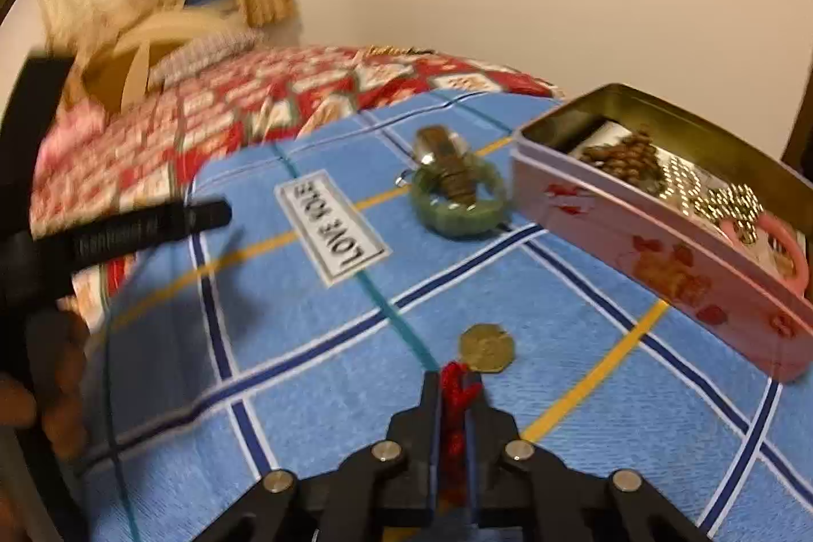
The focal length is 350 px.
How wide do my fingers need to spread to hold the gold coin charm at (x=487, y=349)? About 2.2 centimeters
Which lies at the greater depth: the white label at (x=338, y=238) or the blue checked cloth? The white label
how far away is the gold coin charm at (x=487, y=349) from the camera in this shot About 13.5 centimeters
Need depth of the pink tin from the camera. About 13.4 centimeters
